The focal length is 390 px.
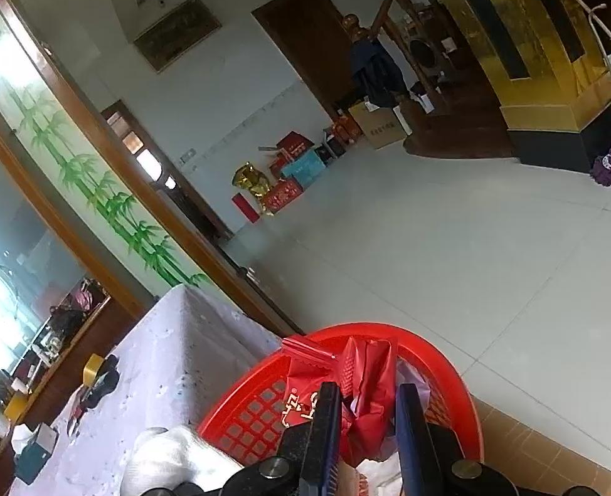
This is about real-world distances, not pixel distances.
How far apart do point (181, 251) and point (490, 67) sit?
155.1cm

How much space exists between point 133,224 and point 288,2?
14.161ft

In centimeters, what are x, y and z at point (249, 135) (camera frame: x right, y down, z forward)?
(-69.8, -136.2, 449.5)

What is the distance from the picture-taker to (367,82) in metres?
2.73

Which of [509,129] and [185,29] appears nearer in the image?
[509,129]

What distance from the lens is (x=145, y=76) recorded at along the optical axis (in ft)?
13.12

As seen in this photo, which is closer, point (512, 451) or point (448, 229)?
point (512, 451)

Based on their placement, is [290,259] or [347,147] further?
[347,147]

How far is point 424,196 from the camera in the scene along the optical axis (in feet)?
7.38

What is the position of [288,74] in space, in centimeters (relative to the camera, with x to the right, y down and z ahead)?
(-27.0, -214.8, 445.3)

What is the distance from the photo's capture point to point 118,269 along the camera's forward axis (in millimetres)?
1103

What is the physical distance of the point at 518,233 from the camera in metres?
1.43

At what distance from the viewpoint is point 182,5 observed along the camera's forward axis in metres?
3.88

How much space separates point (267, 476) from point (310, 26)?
5.17 meters

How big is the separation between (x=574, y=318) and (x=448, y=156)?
1.76 meters

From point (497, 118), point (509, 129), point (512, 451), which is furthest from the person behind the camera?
point (497, 118)

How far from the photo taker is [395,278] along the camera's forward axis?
1.77m

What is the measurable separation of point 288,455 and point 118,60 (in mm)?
4987

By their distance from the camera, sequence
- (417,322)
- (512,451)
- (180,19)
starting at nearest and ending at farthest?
1. (512,451)
2. (417,322)
3. (180,19)

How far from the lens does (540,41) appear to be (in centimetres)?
117.9

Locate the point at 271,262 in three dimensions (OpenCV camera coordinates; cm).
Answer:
(-26.9, 11.3, 308.2)

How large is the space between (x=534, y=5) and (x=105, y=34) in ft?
13.40

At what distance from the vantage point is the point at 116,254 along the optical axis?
1147mm
